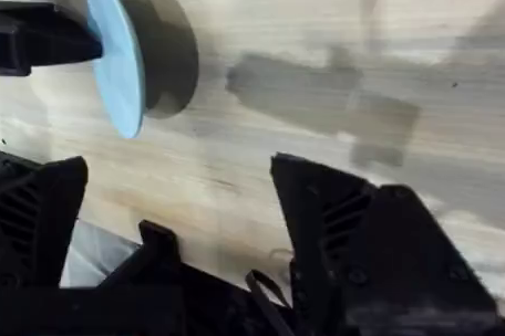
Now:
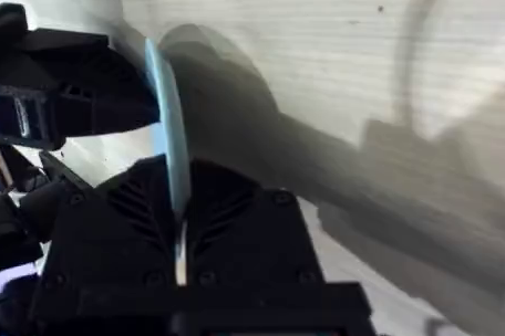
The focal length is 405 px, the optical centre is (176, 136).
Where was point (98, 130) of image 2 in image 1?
[55, 61]
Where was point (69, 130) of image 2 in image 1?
[34, 60]
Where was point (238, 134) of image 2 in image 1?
[160, 50]
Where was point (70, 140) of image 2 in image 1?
[13, 121]
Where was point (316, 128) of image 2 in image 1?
[208, 25]
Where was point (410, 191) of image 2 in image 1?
[264, 46]
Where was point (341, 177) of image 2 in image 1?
[228, 54]
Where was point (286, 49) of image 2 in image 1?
out of view
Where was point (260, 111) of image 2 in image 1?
[173, 25]
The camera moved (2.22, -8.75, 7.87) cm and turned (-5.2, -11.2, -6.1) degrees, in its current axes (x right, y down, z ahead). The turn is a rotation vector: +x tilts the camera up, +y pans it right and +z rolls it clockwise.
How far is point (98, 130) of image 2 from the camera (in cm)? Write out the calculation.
Match in image 1: (55, 61)
Lens distortion: small
Without the rotation = (55, 61) rotated by (5.2, 11.2, 6.1) degrees = (146, 17)
Disparity in y = 17 − 130 = -113 px
Pixels from centre = 17 − 136 = -119 px
Depth = (focal length × move down − pixels from centre × move ahead) / disparity = (405 × (-8.75) − (-119) × 7.87) / (-113) = (-3543.75 − (-936.53)) / (-113) = -2607.22 / (-113) = 23.1 cm
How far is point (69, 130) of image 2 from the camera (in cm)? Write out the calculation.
Match in image 1: (34, 60)
Lens distortion: small
Without the rotation = (34, 60) rotated by (5.2, 11.2, 6.1) degrees = (126, 15)
Disparity in y = 15 − 130 = -115 px
Pixels from centre = 15 − 136 = -121 px
Depth = (focal length × move down − pixels from centre × move ahead) / disparity = (405 × (-8.75) − (-121) × 7.87) / (-115) = (-3543.75 − (-952.27)) / (-115) = -2591.48 / (-115) = 22.5 cm
